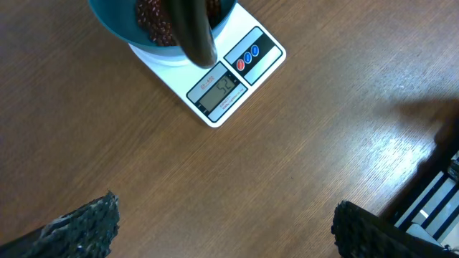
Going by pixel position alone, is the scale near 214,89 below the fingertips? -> no
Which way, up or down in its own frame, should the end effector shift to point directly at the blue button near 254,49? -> up
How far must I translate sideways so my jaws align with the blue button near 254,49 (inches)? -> 1.3 inches right
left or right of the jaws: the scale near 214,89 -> left
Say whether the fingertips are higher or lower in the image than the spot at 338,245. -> higher
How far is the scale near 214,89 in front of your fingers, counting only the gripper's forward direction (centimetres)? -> ~23.9 centimetres
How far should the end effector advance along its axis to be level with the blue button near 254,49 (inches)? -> ~10.6 inches
